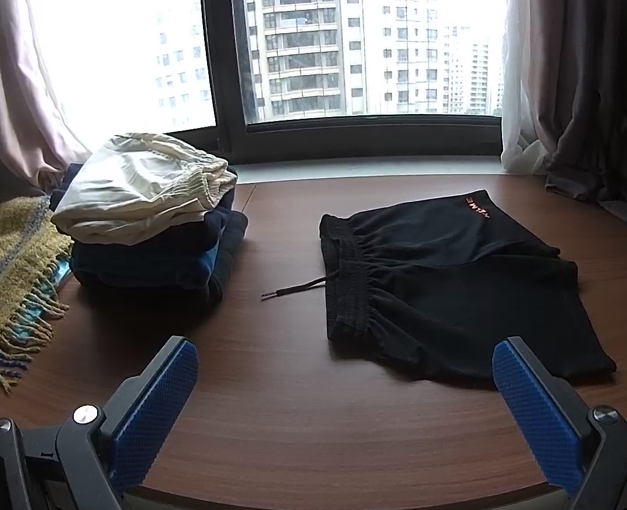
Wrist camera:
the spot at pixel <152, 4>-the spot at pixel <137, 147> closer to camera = spot at pixel <137, 147>
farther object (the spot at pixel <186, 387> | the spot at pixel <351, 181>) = spot at pixel <351, 181>
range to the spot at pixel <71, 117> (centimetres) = 74.1
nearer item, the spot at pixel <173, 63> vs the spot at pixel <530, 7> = spot at pixel <530, 7>
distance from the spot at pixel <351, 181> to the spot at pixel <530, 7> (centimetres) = 52.9
